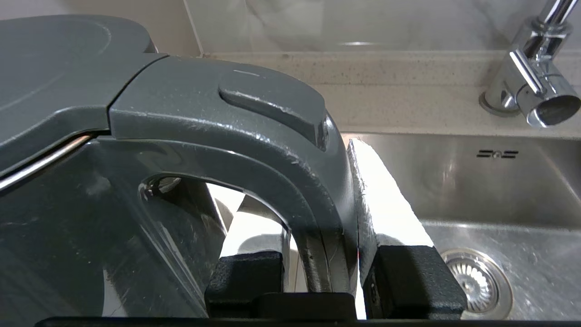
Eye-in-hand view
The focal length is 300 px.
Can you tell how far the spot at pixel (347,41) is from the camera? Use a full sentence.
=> The camera sees the spot at pixel (347,41) at a depth of 0.374 m.
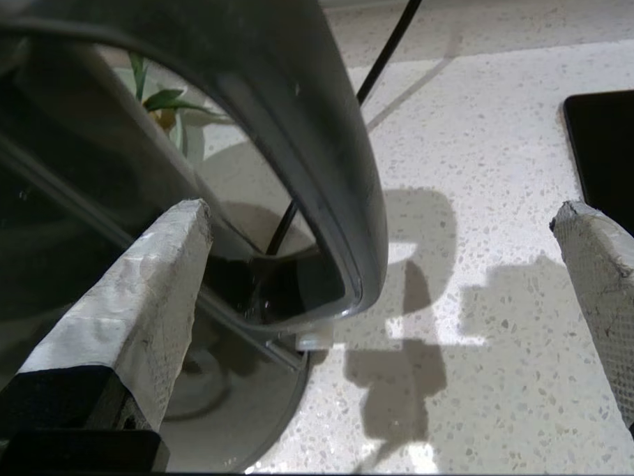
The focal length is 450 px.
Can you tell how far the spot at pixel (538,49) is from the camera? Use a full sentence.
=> The camera sees the spot at pixel (538,49) at a depth of 0.324 m.
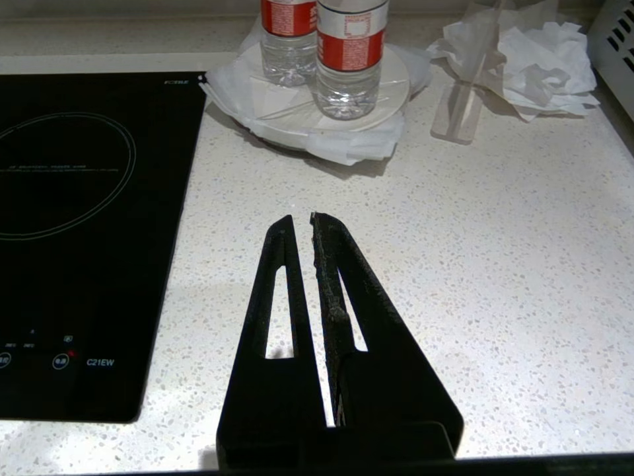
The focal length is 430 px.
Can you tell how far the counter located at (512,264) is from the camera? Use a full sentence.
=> The camera sees the counter located at (512,264) at a depth of 0.380 m.
